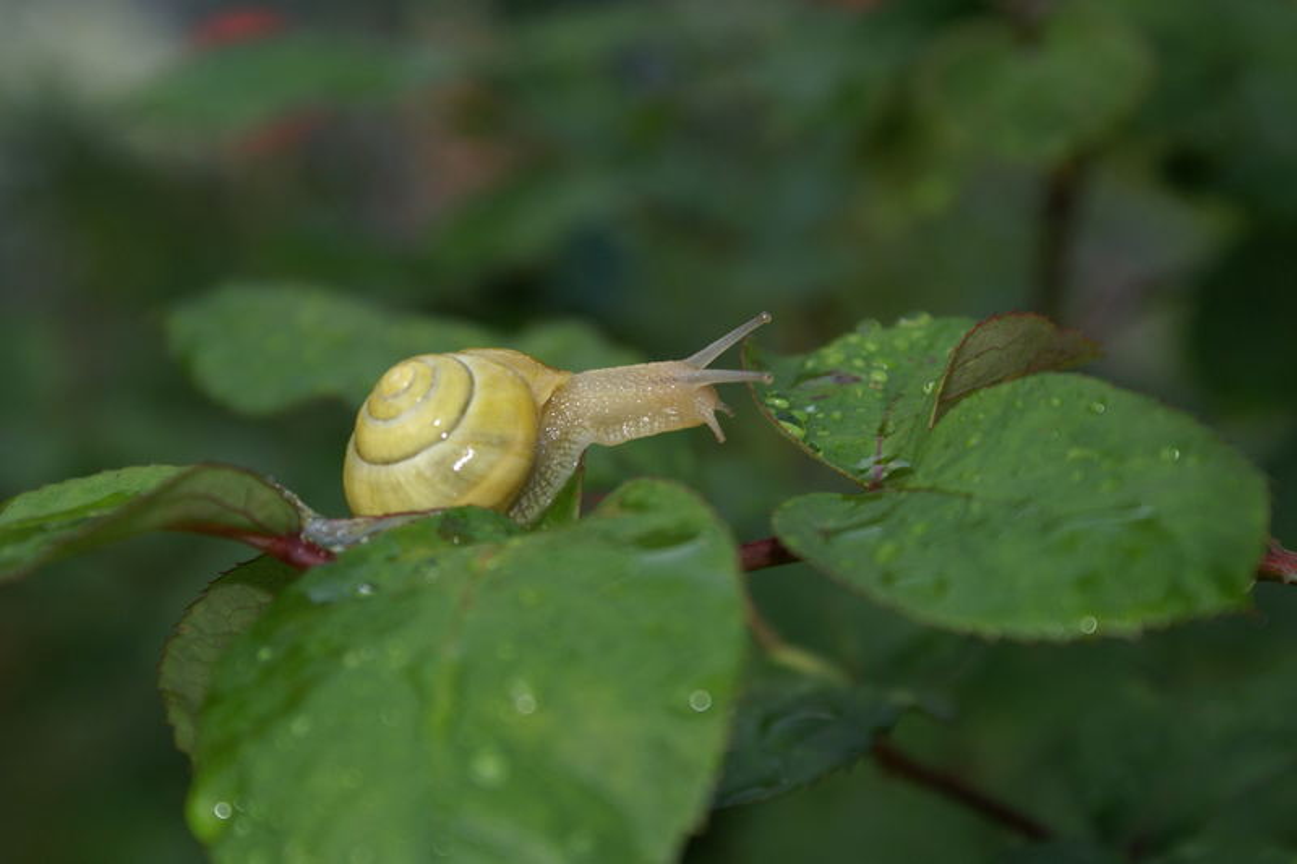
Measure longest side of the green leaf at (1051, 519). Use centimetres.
4.6
